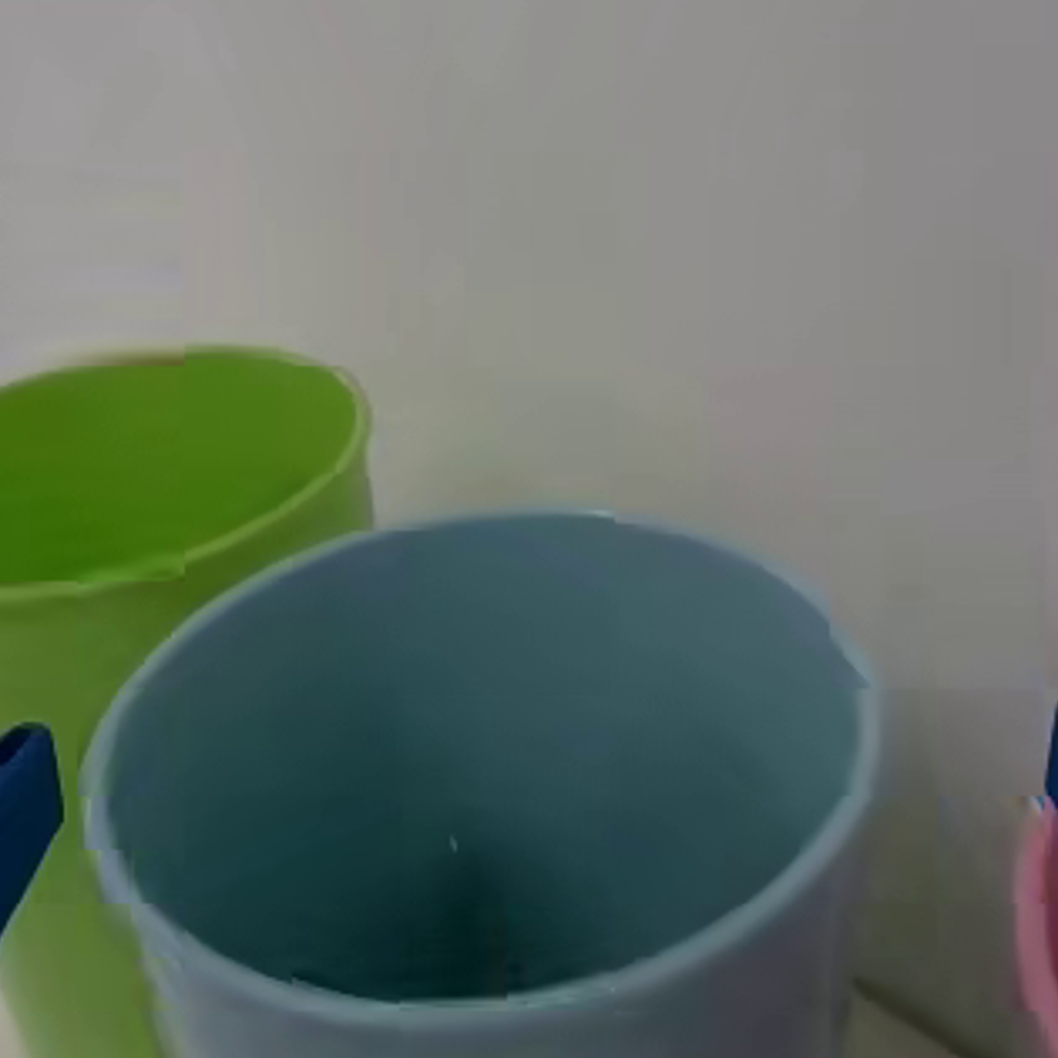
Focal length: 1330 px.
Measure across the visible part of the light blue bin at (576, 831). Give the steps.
Actual size ≈ 12.8 cm
Edge pixels: (156, 977), (844, 977)
Apparent size = 844 − 156 = 688 px
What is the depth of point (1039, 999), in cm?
20.3
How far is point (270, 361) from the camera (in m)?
0.463
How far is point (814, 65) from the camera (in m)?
0.354
